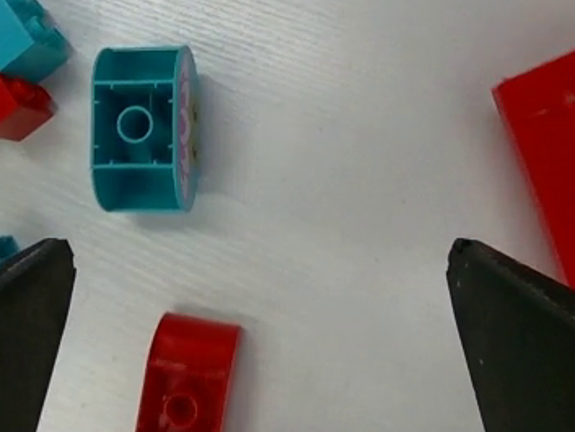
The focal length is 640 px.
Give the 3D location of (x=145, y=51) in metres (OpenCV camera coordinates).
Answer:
(-0.053, -0.062, 0.236)

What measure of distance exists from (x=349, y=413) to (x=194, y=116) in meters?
0.13

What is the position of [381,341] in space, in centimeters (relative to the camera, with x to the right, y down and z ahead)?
(3.7, 4.9, 26.0)

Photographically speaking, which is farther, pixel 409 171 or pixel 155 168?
pixel 409 171

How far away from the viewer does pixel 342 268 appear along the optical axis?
26.0 cm

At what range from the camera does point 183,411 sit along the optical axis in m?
0.24

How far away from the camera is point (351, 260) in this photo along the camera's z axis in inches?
10.22

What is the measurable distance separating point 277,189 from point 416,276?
6.4 centimetres

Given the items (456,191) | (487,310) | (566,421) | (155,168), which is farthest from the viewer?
(456,191)

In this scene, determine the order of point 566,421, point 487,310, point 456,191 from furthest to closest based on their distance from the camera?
1. point 456,191
2. point 487,310
3. point 566,421

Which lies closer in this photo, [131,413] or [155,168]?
[155,168]

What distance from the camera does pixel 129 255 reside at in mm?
264

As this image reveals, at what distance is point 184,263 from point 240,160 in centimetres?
4.8

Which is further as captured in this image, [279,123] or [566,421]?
[279,123]

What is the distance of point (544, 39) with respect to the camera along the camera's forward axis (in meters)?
0.25

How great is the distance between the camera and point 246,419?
0.864 ft

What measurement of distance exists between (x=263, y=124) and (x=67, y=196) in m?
0.09

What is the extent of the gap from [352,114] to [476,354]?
14.3cm

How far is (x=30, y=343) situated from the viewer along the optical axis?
0.12 meters

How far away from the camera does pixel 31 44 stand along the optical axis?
234 mm

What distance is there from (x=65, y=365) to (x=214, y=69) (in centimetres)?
13.7

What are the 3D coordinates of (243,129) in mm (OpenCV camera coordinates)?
(-18, -35, 261)

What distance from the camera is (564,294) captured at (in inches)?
4.28
